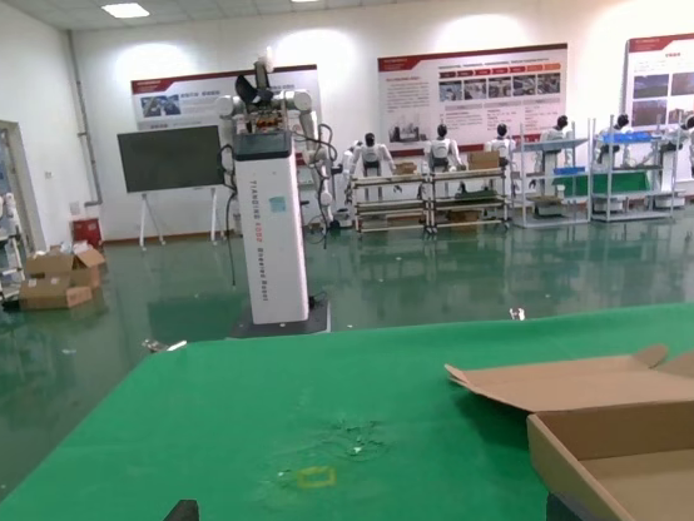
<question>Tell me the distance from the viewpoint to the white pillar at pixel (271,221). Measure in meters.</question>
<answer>2.755 m.</answer>
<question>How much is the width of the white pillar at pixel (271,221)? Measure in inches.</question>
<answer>13.0 in.</answer>
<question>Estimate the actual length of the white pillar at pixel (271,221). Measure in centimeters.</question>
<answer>108.6 cm.</answer>
